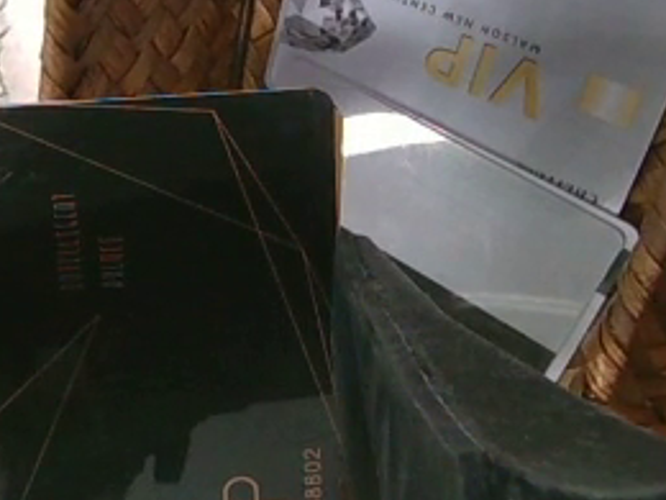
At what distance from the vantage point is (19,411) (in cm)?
14.7

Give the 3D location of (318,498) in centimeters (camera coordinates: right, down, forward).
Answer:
(-0.3, 3.8, 16.2)

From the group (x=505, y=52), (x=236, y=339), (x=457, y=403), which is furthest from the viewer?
(x=505, y=52)

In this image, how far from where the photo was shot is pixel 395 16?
22.3 centimetres

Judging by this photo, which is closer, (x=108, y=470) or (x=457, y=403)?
(x=457, y=403)

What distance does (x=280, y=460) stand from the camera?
157 mm

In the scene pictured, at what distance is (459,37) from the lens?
219mm

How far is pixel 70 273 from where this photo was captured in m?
0.140

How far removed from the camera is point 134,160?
0.448ft

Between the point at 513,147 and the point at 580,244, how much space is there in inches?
0.99

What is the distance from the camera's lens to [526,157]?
22.4 centimetres

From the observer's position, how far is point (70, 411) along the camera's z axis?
14.8cm

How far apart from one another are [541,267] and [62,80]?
114 millimetres

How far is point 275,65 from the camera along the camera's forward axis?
24.0cm

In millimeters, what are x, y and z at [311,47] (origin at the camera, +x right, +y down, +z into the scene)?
(-5, -48, 235)

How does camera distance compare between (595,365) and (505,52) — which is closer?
(595,365)

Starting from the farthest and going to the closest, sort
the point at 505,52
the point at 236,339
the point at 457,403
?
the point at 505,52 → the point at 236,339 → the point at 457,403

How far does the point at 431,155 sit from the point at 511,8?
38 mm

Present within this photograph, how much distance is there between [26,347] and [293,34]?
11.8 cm

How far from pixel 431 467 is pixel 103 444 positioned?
0.236ft

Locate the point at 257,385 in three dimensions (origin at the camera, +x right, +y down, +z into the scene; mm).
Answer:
(-11, 20, 152)

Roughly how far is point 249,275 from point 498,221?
0.100m
